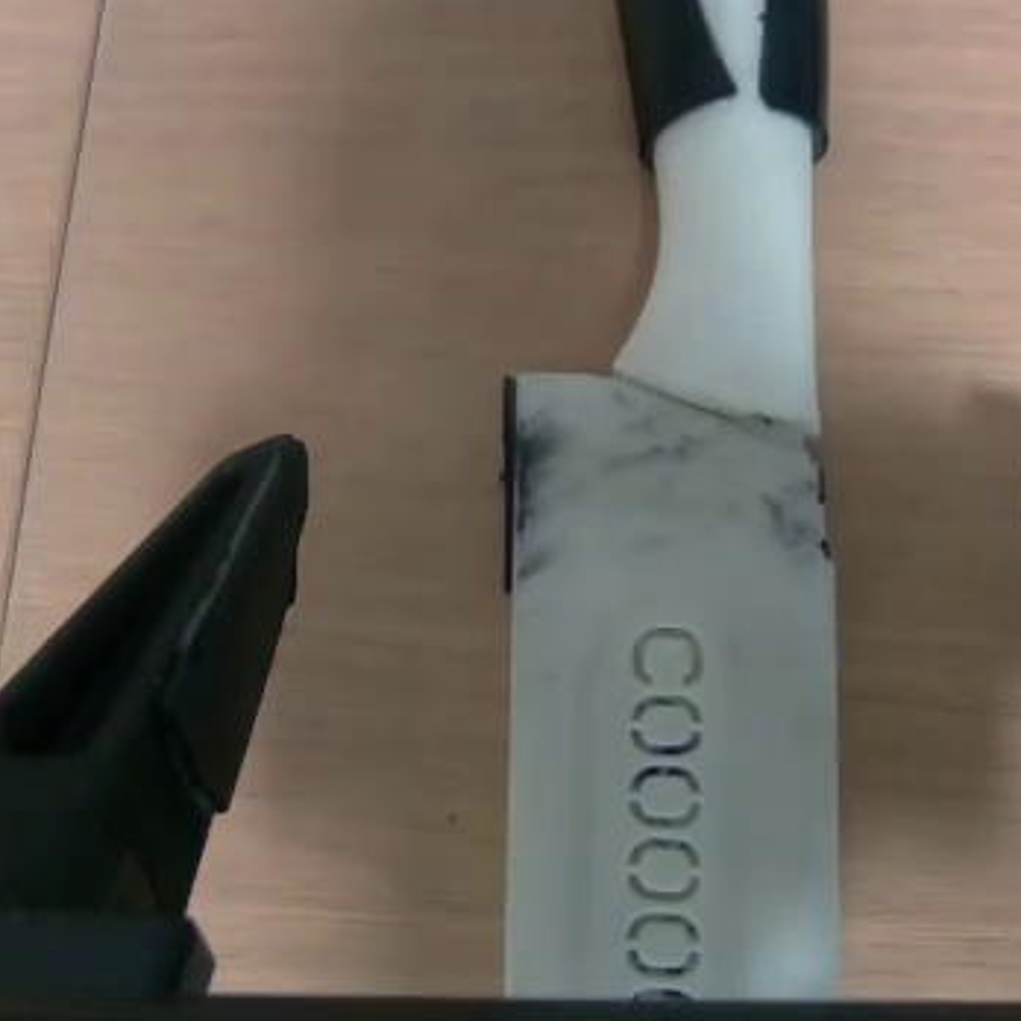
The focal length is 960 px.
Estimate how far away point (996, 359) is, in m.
0.16
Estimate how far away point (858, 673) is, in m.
0.14
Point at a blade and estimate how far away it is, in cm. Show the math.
Location: (673, 849)
Endpoints: (514, 686), (834, 686)
Apparent span = 834 − 514 = 320 px
Actual span ≈ 4.2 cm
Distance = focal length × actual span / apparent span = 960 × 4.2 / 320 = 12.6 cm
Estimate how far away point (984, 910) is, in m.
0.14
